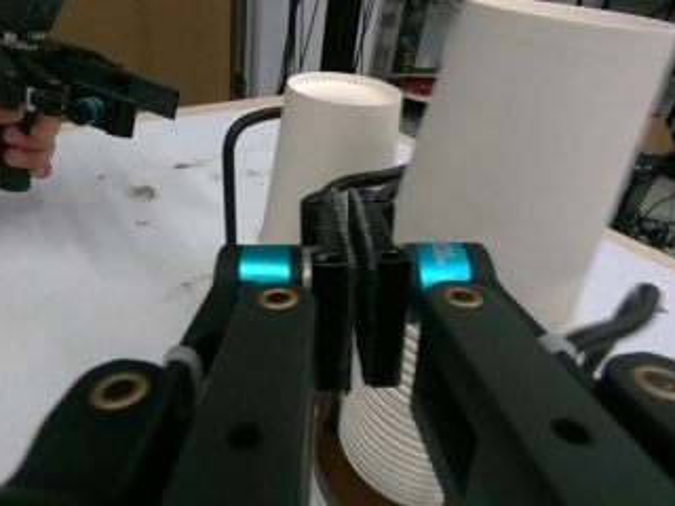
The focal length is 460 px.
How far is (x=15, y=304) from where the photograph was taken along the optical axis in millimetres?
274

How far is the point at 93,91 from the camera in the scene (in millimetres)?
296

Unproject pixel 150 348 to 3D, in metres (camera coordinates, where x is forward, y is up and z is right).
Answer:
(0.258, -0.056, -0.109)

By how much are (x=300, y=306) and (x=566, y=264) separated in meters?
0.093

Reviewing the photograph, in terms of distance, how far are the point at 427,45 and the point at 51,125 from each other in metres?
3.313

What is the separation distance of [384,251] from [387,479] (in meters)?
0.143

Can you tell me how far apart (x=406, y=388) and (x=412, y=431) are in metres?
0.022

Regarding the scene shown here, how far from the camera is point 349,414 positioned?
7.99 inches

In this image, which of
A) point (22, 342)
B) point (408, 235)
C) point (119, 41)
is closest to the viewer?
point (408, 235)

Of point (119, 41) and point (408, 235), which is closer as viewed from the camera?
point (408, 235)

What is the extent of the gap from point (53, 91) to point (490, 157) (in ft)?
0.876

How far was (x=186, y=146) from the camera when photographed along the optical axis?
0.502 meters

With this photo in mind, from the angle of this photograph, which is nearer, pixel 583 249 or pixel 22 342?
pixel 583 249

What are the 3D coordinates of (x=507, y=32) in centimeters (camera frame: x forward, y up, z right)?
(11.4, 5.3, 4.1)

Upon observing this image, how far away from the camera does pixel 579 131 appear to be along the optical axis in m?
0.115

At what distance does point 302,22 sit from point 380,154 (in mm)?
1540

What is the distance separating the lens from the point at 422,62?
10.754 feet

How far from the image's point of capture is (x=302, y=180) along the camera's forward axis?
0.685 ft

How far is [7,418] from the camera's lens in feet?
0.696

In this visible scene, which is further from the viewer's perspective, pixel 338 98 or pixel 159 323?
pixel 159 323

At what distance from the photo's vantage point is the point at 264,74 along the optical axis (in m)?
2.195

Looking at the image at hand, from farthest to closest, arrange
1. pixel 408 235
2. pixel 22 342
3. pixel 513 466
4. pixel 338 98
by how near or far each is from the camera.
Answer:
1. pixel 22 342
2. pixel 338 98
3. pixel 408 235
4. pixel 513 466

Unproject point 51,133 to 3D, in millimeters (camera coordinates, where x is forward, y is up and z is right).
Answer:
(308, 84, -202)
